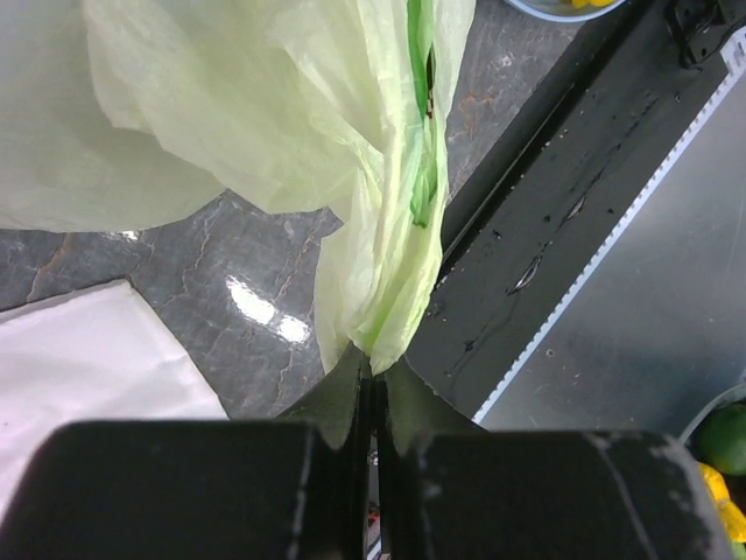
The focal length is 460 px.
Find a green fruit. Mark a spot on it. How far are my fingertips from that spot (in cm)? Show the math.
Where the fingertips would meet: pixel (374, 338), depth ~ 14.9 cm
Green fruit: pixel (720, 434), depth ~ 52.4 cm
Ahead = object depth - fingertip depth = 52.4 - 14.9 = 37.5 cm
Right of the fingertips ~ 39.7 cm
Down from the fingertips ~ 15.9 cm
Total distance = sqrt(ahead**2 + right**2 + down**2) = sqrt(37.5**2 + 39.7**2 + 15.9**2) = 56.9 cm
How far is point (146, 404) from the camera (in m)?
0.278
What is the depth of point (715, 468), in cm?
52.7
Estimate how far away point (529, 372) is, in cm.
42.1
